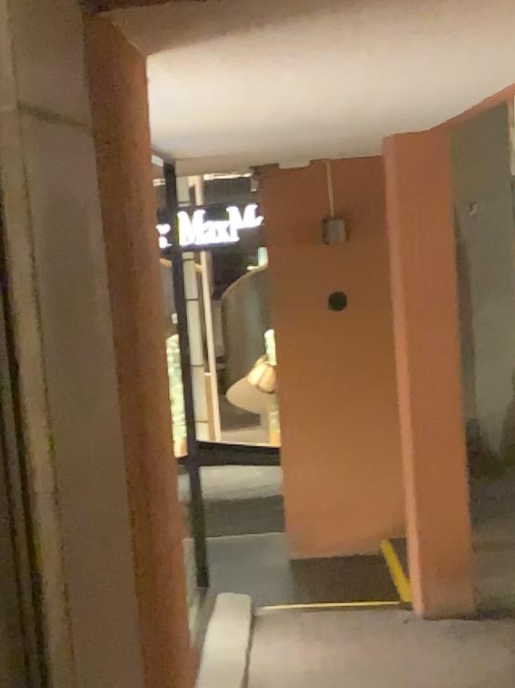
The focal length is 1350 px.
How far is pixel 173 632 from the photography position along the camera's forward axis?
267 cm

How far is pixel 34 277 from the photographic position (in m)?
1.77

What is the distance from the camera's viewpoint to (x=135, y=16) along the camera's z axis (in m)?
2.25

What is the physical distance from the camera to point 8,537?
174 centimetres

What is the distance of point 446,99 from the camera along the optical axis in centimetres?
461

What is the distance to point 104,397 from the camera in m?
2.08
